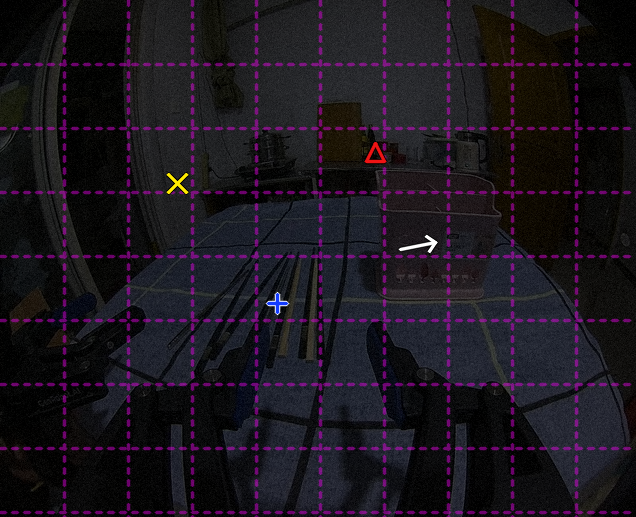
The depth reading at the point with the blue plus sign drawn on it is 30cm.
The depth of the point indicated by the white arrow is 24cm.
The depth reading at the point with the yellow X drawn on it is 119cm.
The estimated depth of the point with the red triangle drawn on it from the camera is 150cm.
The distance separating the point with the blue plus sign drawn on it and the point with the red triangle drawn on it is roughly 152cm.
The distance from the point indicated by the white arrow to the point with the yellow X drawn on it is 141cm.
